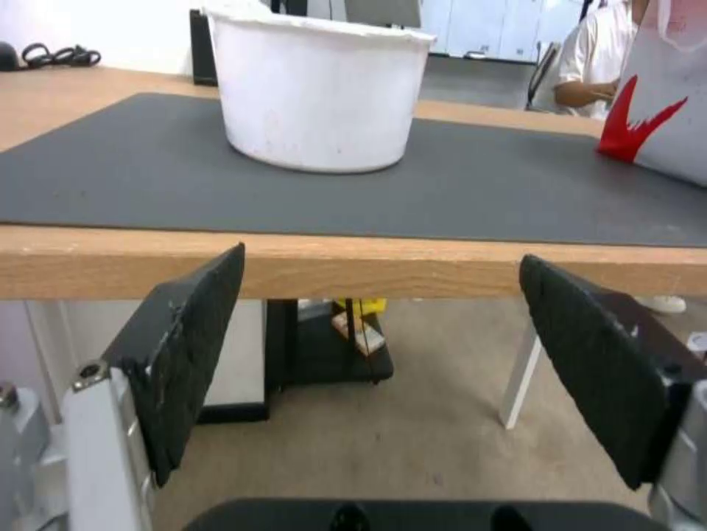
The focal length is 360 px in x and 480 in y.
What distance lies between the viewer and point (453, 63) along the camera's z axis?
300.3 cm

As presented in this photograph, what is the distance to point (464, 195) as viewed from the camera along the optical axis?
34.1cm

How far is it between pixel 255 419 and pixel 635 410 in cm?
115.9

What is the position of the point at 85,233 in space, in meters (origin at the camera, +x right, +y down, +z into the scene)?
(-0.165, -0.016, 0.220)

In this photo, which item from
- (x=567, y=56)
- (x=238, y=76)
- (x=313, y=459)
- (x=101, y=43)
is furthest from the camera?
(x=567, y=56)

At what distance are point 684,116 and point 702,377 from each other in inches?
19.92

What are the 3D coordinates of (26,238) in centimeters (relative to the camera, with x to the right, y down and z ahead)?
(-19.2, -1.3, 20.9)

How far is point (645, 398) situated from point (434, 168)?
33.5 cm

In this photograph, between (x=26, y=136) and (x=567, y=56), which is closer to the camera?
(x=26, y=136)

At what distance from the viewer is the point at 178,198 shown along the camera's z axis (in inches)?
10.46

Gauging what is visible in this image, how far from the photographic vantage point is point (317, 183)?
32.0cm

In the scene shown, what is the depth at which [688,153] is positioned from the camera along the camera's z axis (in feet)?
1.415

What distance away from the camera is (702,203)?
1.324ft

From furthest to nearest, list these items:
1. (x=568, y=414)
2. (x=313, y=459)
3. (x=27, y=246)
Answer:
(x=568, y=414) > (x=313, y=459) > (x=27, y=246)

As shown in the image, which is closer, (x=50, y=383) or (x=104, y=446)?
(x=104, y=446)

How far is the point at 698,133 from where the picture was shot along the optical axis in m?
0.416

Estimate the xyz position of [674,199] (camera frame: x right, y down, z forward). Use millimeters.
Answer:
(370, -58, 406)

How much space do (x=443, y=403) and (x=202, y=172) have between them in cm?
113.5

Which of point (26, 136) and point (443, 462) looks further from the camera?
point (443, 462)

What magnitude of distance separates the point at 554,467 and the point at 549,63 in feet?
5.832

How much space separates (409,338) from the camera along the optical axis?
151.2 centimetres

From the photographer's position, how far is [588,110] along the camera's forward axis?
6.027 ft

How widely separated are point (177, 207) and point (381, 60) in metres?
0.184
